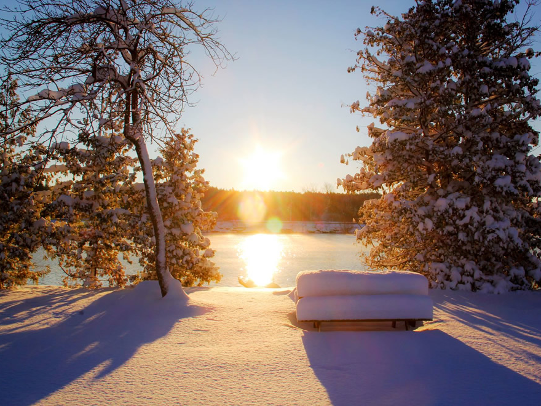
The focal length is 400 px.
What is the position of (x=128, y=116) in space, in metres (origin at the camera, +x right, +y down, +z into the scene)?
(-2.90, -1.77, 8.12)

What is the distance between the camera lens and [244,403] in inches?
145

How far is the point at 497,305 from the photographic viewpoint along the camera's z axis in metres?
8.52

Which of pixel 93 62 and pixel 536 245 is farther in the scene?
pixel 536 245

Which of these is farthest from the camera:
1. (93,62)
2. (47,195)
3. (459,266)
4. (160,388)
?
(47,195)

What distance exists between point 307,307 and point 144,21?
6.34 metres

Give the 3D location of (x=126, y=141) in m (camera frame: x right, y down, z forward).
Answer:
(-4.62, -1.98, 12.77)

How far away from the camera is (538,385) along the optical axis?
4156mm

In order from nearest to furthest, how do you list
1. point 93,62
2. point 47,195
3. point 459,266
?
1. point 93,62
2. point 459,266
3. point 47,195

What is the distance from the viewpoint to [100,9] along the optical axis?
777 centimetres

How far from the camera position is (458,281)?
1037 cm

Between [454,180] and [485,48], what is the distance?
3850mm

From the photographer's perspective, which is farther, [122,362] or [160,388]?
[122,362]

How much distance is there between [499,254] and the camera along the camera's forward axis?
10081 mm

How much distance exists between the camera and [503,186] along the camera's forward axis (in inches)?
390

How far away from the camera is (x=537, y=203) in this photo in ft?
35.8

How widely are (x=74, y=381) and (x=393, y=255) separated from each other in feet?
33.0

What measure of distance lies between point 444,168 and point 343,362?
7.85 meters

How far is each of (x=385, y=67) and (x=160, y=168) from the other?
8.31 meters

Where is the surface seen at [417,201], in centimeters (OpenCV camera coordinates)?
(397, -4, 1081)

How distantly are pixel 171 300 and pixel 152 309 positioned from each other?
0.49m

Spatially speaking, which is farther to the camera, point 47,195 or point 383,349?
point 47,195

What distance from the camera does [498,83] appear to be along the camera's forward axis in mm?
11035
